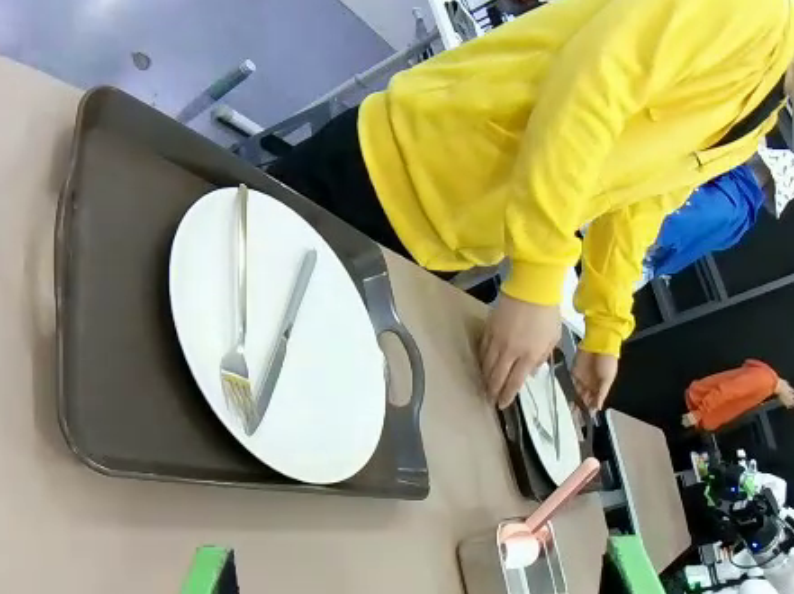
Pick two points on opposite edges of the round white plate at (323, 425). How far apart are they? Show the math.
Real span ≈ 25.0 cm
Edge pixels: (211, 192), (341, 479)
Apparent span = √((341 − 211)² + (479 − 192)²) = 315 px
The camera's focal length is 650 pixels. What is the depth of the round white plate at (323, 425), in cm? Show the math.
Depth = focal length × real span / apparent span = 650 × 25.0 / 315 = 51.6 cm
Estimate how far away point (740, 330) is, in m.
4.001
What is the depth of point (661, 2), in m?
0.668
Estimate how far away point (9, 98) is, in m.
0.360
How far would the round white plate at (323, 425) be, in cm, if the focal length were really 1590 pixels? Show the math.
Depth = focal length × real span / apparent span = 1590 × 25.0 / 315 = 126.2 cm
